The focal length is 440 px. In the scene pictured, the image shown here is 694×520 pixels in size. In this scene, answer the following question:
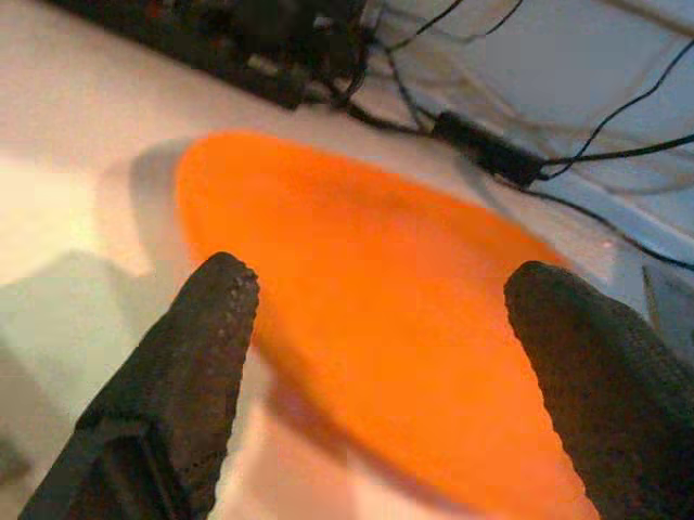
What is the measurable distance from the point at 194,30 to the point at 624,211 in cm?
47.2

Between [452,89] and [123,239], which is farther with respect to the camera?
[452,89]

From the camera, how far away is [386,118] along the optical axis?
47.3cm

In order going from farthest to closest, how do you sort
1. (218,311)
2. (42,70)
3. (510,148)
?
(510,148) → (42,70) → (218,311)

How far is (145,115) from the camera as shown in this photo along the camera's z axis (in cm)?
26.0

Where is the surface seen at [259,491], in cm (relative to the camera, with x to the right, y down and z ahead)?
(-2.4, 6.2, 12.0)

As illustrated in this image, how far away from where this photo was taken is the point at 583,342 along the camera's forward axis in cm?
7.5

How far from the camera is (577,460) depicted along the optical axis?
74 mm

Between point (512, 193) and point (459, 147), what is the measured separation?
84mm

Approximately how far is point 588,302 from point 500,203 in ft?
1.168

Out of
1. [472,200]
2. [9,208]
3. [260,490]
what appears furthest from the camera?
[472,200]

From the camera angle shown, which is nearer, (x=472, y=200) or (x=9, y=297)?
(x=9, y=297)

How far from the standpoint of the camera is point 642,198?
481 millimetres

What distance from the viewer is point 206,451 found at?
0.223ft

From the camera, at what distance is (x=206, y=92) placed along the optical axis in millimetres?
332

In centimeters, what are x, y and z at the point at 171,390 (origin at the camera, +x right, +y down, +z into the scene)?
(-2.4, 1.7, 6.0)

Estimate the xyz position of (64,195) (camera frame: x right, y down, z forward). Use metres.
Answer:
(-0.117, -0.028, 0.179)

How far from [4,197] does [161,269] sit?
66mm

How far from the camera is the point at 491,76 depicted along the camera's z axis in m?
0.514

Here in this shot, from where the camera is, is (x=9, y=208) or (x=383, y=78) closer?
(x=9, y=208)

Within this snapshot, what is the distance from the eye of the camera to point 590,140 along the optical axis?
479 mm

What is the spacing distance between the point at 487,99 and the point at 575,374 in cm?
51.3

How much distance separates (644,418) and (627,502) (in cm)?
1.3
